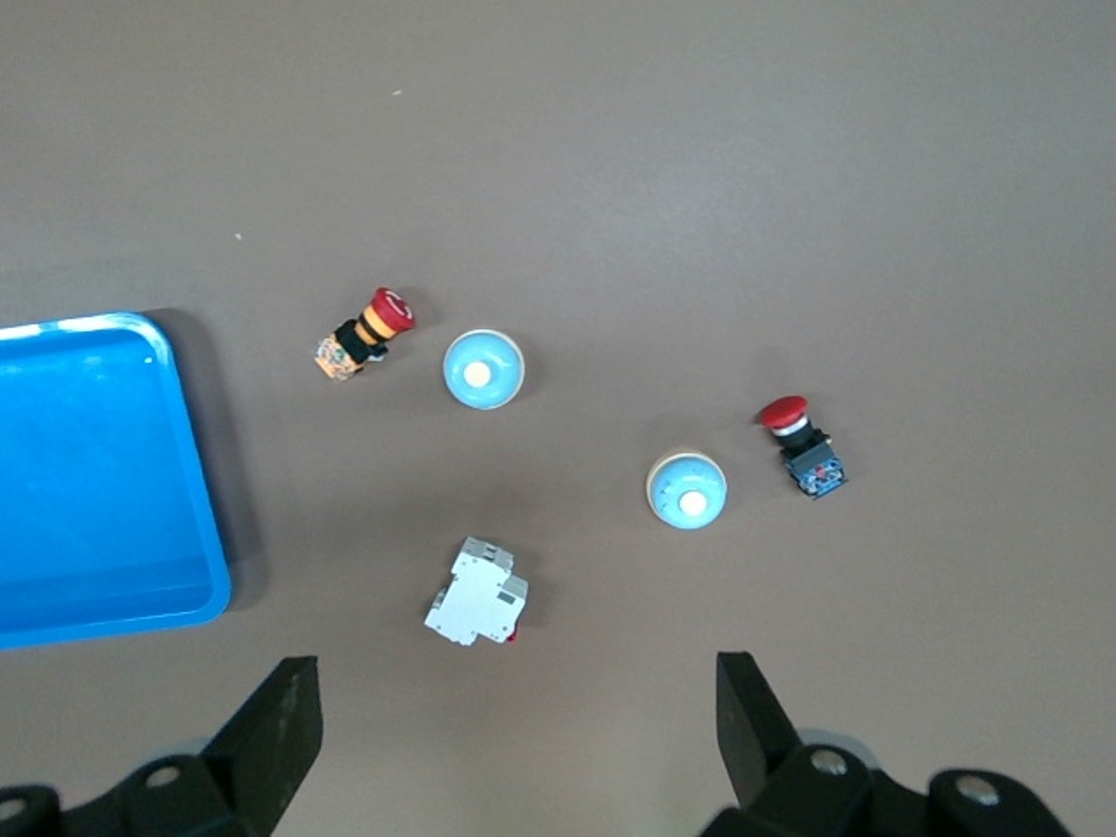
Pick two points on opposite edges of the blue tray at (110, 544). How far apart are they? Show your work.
Real size ≈ 26.7 cm
Opposite edges: (78, 319), (117, 634)
Size in pixels = √((117 - 78)² + (634 - 319)²) = 317 px
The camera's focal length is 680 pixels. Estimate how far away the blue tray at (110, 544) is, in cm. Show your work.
Depth = focal length · real size / size in pixels = 680 · 26.7 / 317 = 57.3 cm
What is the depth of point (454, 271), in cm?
53.0
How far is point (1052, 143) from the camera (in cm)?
49.6
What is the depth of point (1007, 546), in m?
0.562
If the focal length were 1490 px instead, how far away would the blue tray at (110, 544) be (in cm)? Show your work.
Depth = focal length · real size / size in pixels = 1490 · 26.7 / 317 = 125.5 cm
